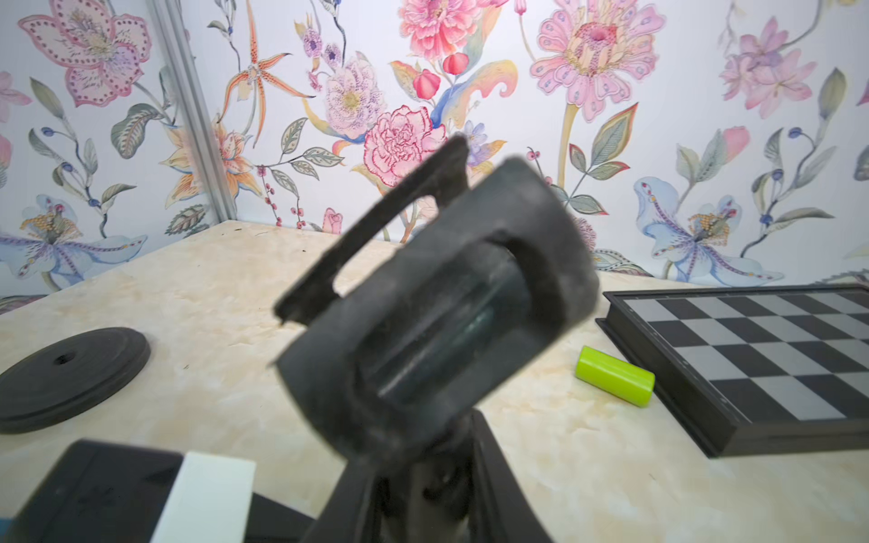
How far ahead, along the approach direction, is the small green cylinder from the gripper fingers, in millimeters?
Answer: Approximately 147 mm.
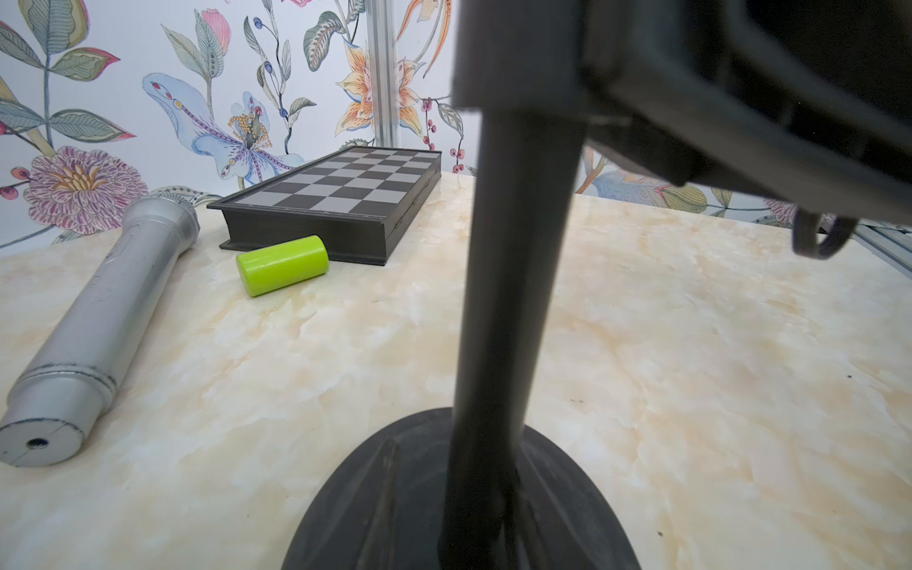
How far ahead, along the approach direction, is the chessboard case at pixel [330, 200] from the gripper fingers, in millimeters?
Answer: Approximately 240 mm.
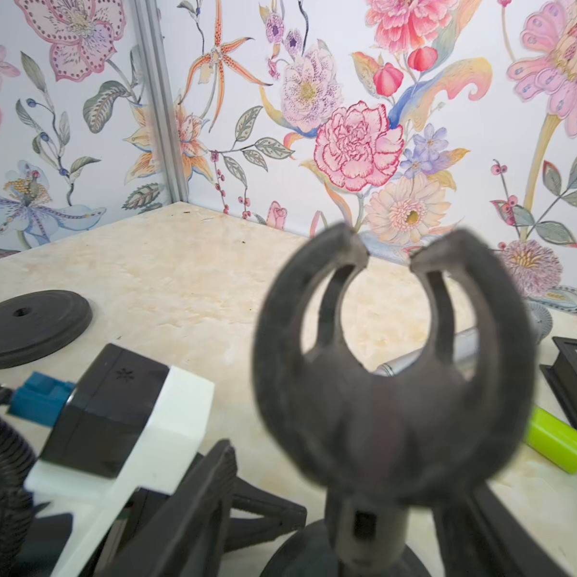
How far ahead, along the approach direction, is the black disc at pixel [26, 327] from the gripper fingers, in millimeters?
Answer: Approximately 211 mm.
